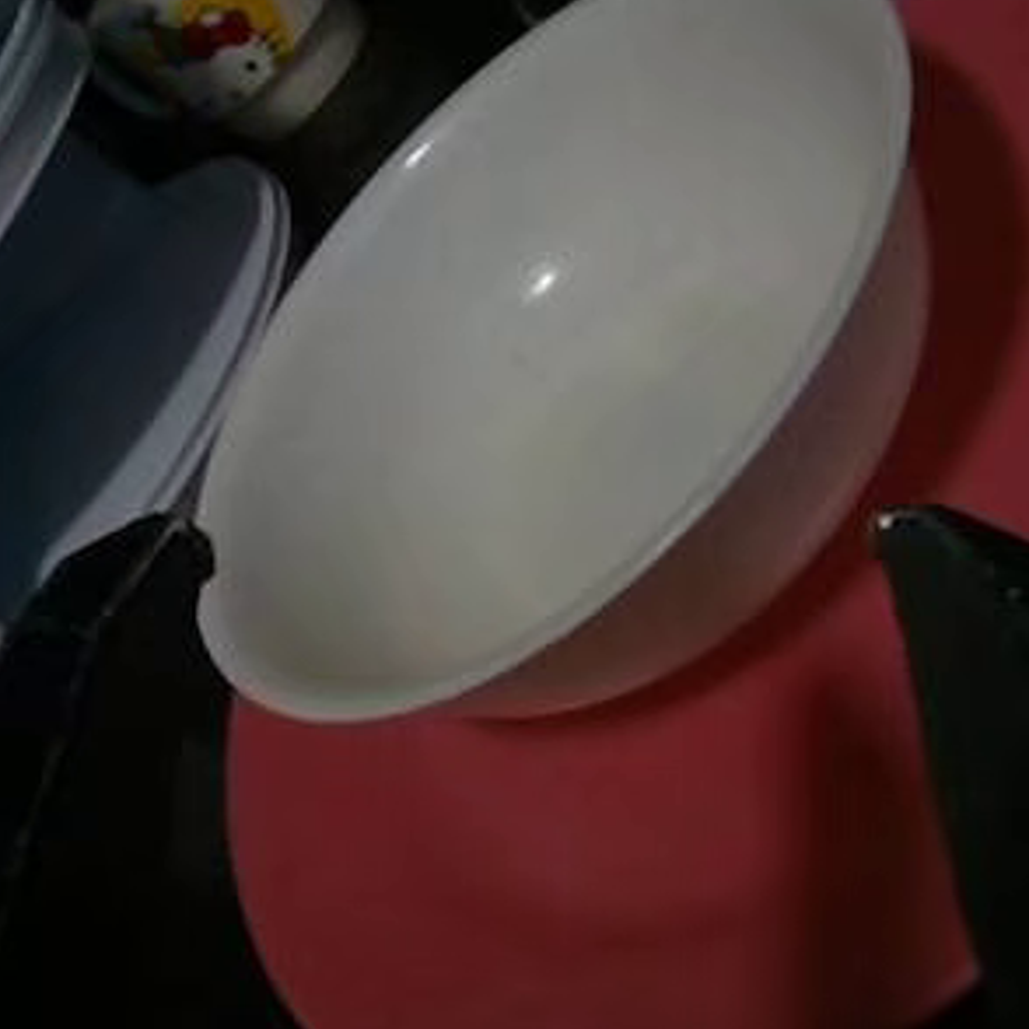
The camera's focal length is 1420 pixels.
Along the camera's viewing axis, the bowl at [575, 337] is 0.27 metres out.
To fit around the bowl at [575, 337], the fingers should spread 0.13 metres.
